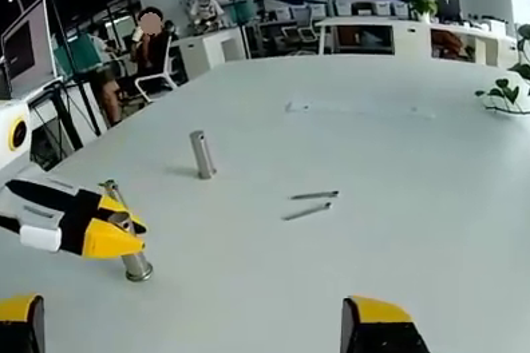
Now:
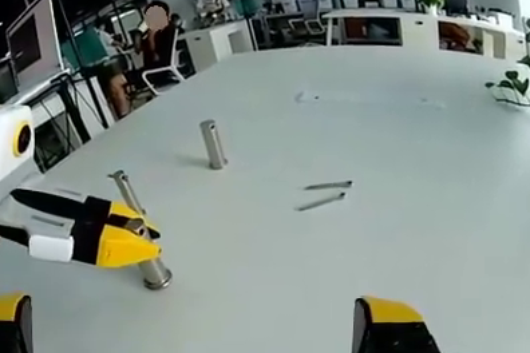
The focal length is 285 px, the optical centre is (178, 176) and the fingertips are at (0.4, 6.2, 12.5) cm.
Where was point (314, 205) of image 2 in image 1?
[300, 214]
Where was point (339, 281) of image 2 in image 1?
[325, 287]
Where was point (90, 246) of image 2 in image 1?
[76, 238]
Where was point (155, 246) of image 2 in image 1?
[139, 241]
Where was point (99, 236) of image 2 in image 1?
[86, 228]
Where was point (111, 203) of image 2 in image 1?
[101, 198]
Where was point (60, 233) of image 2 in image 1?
[49, 224]
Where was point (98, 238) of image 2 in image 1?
[84, 230]
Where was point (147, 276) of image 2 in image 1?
[129, 268]
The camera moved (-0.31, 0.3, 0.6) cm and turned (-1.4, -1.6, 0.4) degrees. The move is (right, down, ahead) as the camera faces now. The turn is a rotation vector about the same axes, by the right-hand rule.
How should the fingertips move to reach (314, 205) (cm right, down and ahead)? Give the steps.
Same point in image 1: (300, 214)
Lens distortion: too large to triangulate
Depth by eye ≈ 26.2 cm
Right of the camera ≈ 13.6 cm
Down from the camera ≈ 2.9 cm
Offset = (right, down, depth) - fingertips = (13.6, 2.9, 26.2) - (0.4, 6.2, 12.5) = (13.2, -3.3, 13.7) cm
Would the fingertips close on that exact spot? no
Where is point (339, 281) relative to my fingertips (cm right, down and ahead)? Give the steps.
Same point in image 1: (325, 287)
Lens distortion: too large to triangulate
Depth by eye ≈ 18.3 cm
Right of the camera ≈ 12.3 cm
Down from the camera ≈ 8.1 cm
Offset = (right, down, depth) - fingertips = (12.3, 8.1, 18.3) - (0.4, 6.2, 12.5) = (11.9, 1.9, 5.8) cm
Would the fingertips close on that exact spot? no
